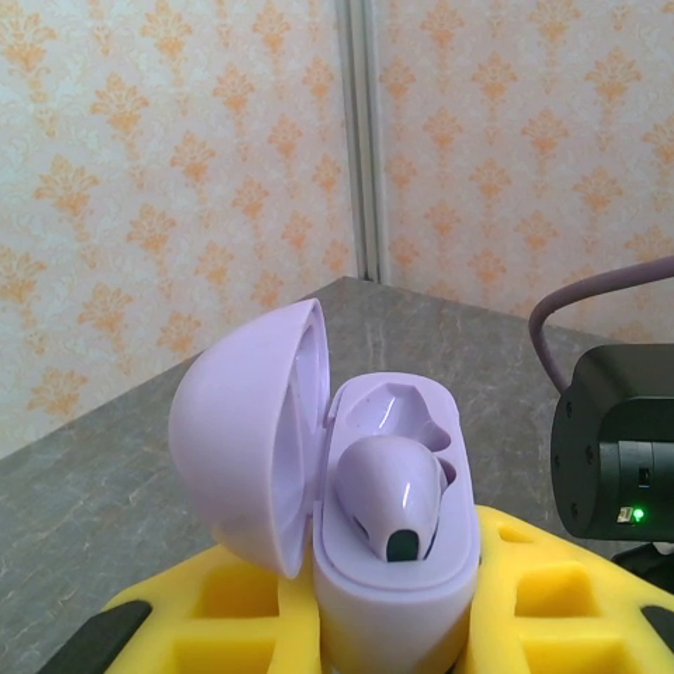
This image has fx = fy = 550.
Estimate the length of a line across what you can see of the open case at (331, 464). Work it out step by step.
Real size: about 4.4 cm
Endpoints: (215, 344), (468, 607)
Size in the image = sqrt((468 - 215)^2 + (607 - 344)^2) = 365 px
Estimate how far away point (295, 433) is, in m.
0.075
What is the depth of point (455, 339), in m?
0.673
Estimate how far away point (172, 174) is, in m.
0.592
